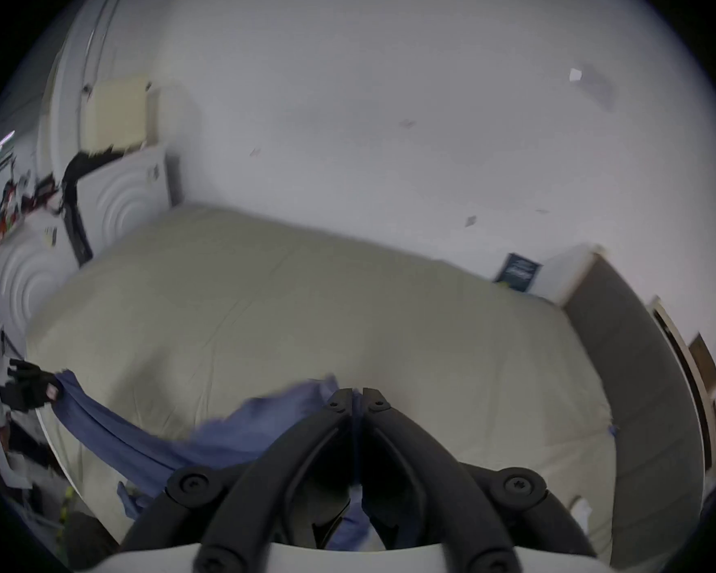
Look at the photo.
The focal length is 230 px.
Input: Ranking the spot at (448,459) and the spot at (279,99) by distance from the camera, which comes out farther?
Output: spot at (279,99)
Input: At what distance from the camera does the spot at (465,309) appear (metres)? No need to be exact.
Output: 0.66
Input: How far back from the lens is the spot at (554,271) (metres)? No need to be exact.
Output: 0.79
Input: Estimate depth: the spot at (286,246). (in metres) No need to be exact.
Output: 0.78
